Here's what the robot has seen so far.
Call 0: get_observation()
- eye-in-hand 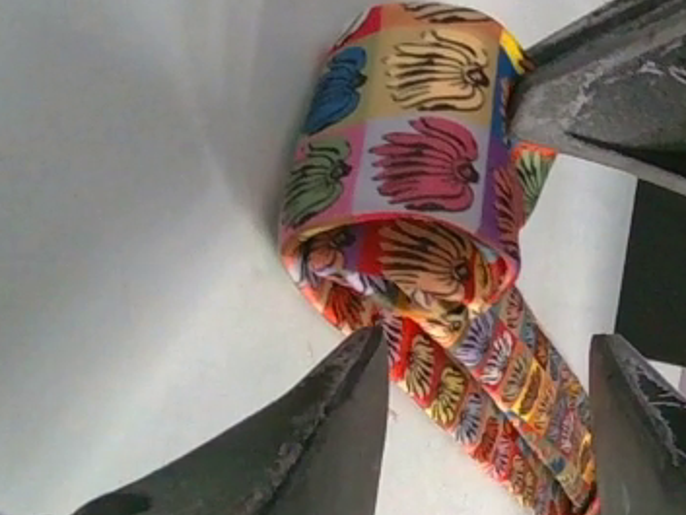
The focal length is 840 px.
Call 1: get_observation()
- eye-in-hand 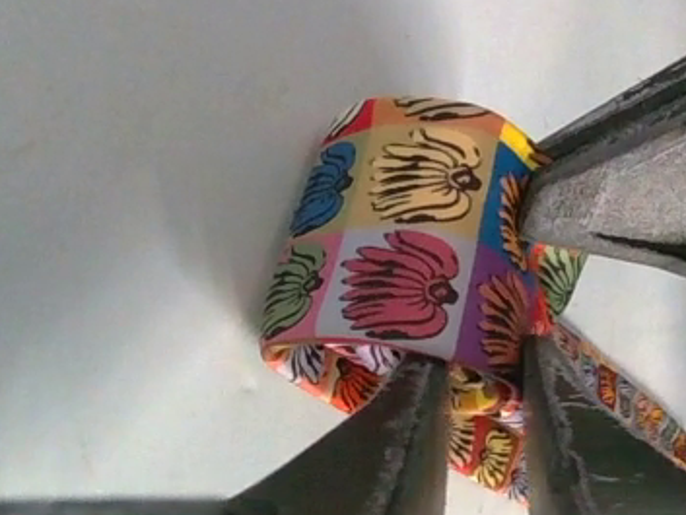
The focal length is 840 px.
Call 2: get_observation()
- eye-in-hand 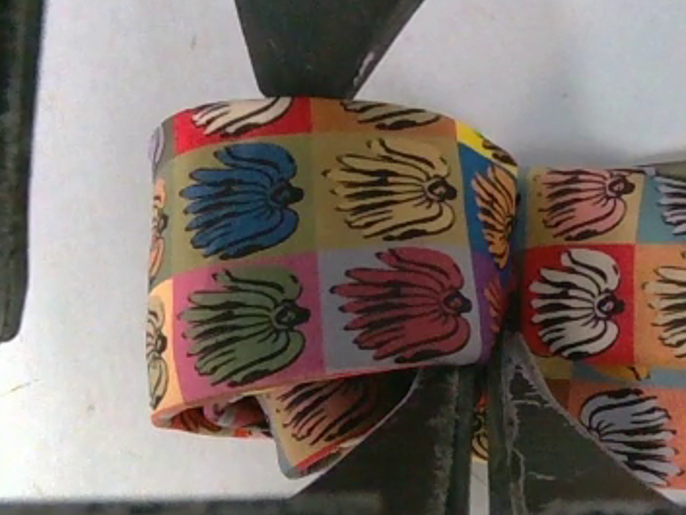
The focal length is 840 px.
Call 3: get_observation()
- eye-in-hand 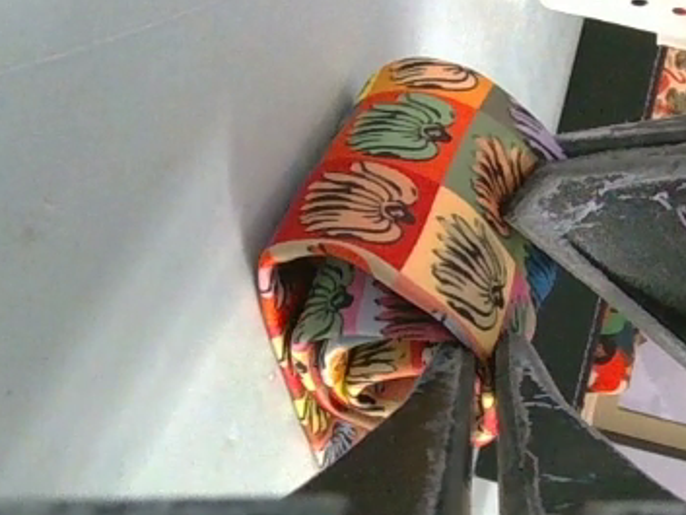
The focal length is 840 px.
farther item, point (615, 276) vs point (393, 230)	point (615, 276)
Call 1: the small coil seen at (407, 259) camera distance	13 centimeters
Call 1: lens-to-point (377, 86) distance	18 centimeters
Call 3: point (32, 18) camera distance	9 centimeters
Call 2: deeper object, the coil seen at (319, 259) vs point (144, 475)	point (144, 475)
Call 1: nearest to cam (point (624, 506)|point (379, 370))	point (624, 506)
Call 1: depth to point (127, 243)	14 centimeters
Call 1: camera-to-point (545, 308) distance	14 centimeters
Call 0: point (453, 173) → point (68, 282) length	6 centimeters
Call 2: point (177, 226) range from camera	12 centimeters
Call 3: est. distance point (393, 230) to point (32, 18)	6 centimeters
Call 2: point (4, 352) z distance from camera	23 centimeters
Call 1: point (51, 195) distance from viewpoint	12 centimeters
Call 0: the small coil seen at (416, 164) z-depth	14 centimeters
